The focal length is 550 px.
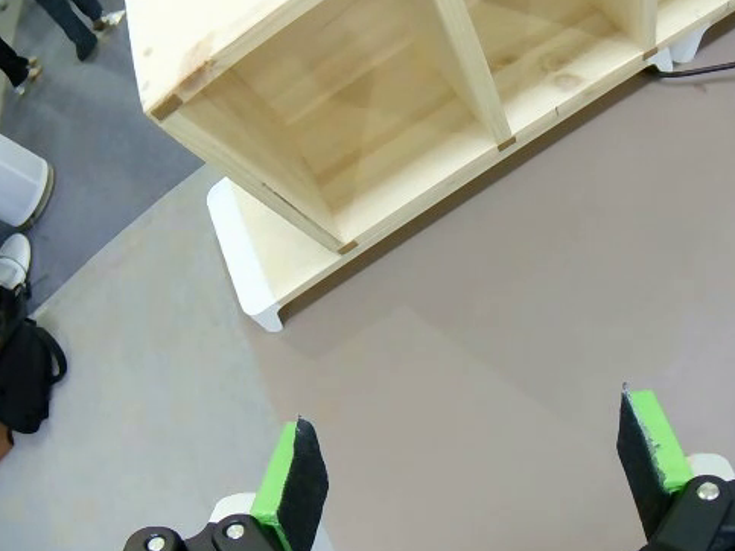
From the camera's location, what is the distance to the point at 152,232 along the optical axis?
6.503ft

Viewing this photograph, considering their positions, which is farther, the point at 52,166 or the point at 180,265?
the point at 52,166

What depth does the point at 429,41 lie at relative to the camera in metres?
0.472

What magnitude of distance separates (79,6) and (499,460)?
10.721 ft

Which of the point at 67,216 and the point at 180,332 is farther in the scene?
the point at 67,216

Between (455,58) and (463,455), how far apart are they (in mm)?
366

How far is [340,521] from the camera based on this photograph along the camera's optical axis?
1.793ft

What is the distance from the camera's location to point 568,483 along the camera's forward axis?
46.7cm

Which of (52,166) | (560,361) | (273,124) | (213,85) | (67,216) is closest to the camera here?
(213,85)

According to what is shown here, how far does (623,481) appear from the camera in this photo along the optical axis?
0.445 m

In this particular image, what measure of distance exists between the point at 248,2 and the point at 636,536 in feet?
1.753

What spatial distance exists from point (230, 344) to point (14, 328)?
111.2 cm

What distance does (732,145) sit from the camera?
48.3 cm

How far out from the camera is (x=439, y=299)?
1.876 feet

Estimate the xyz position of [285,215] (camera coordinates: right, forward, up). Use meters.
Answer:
(-0.072, 0.475, 0.052)

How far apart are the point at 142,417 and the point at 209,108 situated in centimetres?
162.6

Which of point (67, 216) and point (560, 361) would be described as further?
point (67, 216)

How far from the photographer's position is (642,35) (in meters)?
0.463

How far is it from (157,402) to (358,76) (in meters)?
1.484

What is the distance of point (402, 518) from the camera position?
20.52 inches

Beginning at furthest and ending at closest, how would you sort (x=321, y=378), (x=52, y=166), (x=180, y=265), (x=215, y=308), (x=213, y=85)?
(x=52, y=166)
(x=180, y=265)
(x=215, y=308)
(x=321, y=378)
(x=213, y=85)

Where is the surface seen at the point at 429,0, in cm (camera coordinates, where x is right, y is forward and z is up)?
(4.1, 35.5, 19.4)

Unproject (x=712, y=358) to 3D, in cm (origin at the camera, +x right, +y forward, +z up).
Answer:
(32.0, 44.1, -8.0)
